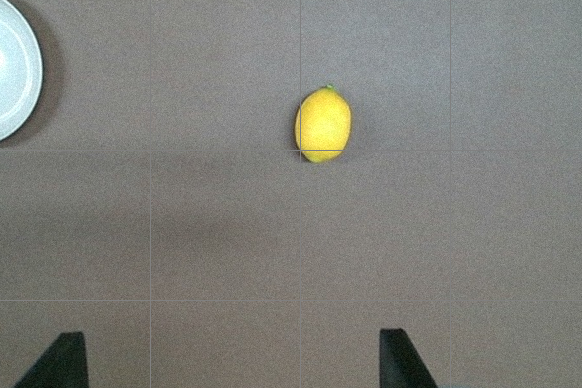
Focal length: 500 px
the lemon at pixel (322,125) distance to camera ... 22.4 in
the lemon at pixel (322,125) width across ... 3.0 in
